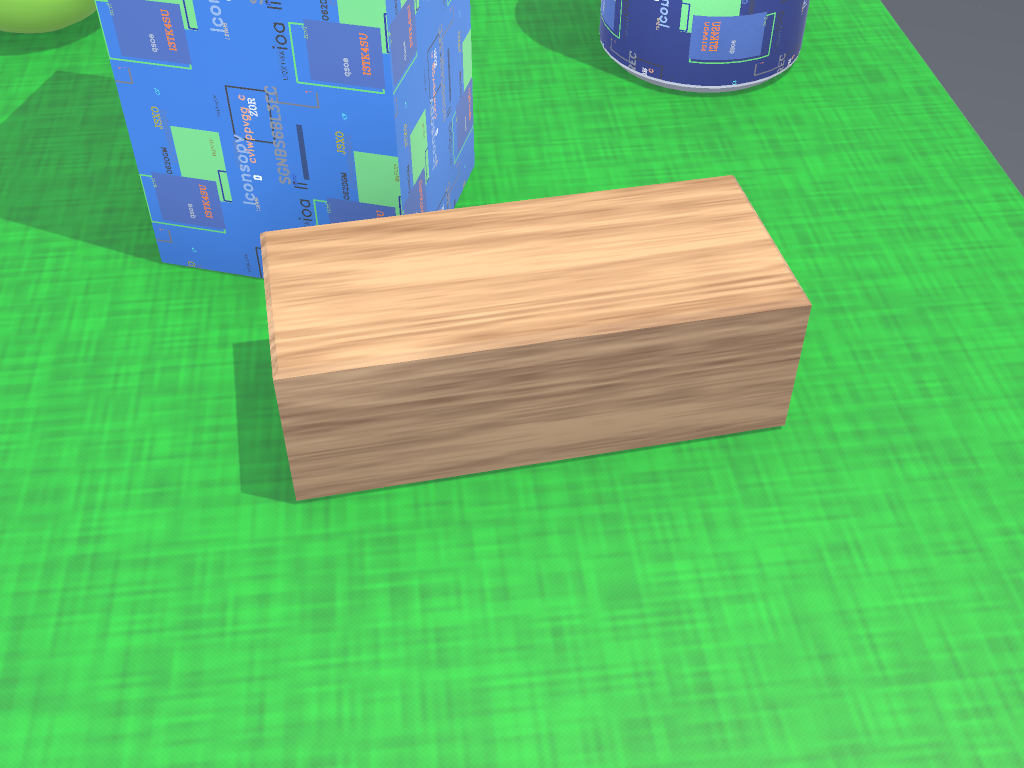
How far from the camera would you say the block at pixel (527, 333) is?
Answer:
Somewhere near 264 mm.
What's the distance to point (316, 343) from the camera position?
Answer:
That's 261 mm.
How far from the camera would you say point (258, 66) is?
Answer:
295 mm.
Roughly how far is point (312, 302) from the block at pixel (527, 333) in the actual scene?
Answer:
Estimated: 50 mm.
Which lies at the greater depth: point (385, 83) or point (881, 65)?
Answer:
Point (881, 65) is further.
